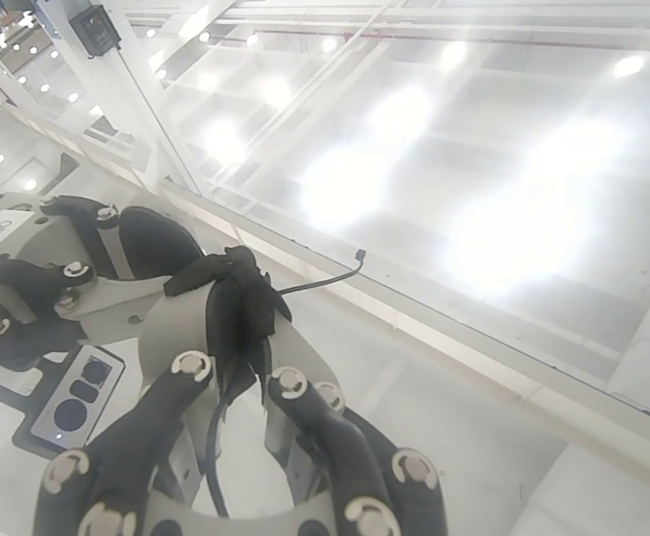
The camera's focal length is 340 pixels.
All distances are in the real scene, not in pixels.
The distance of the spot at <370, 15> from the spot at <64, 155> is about 5.47 m.
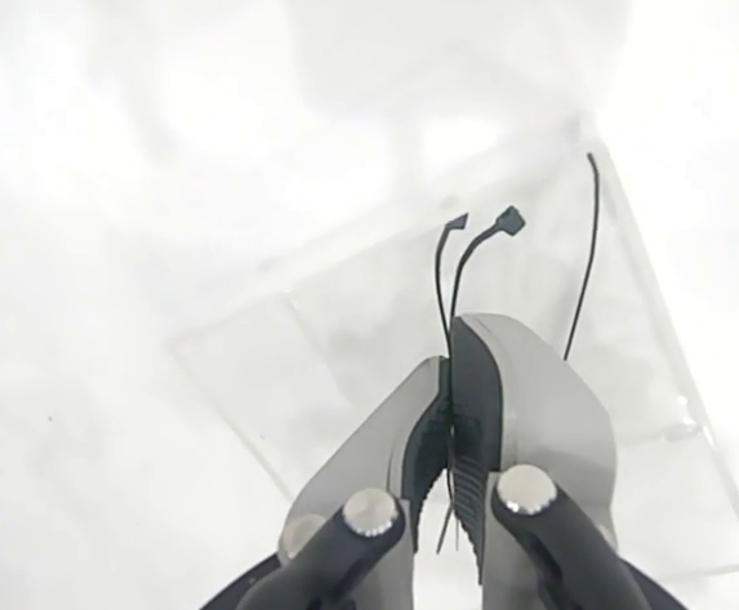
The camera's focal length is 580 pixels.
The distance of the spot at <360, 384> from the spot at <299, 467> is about 0.04 m.
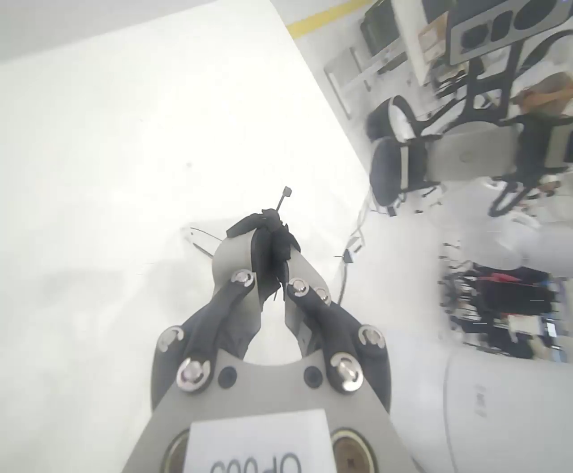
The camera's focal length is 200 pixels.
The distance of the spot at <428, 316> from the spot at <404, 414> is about 3.23 m.
